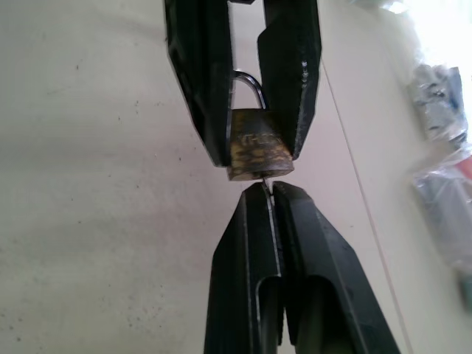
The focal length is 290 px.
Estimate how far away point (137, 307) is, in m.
0.137
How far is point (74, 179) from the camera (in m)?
0.141
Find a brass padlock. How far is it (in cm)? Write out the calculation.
Location: (259, 154)
Opposite edges: (230, 144), (285, 144)
Apparent size = 285 - 230 = 55 px
True size: about 1.9 cm
Depth = focal length * true size / apparent size = 290 * 1.9 / 55 = 10.0 cm
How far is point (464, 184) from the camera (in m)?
0.315
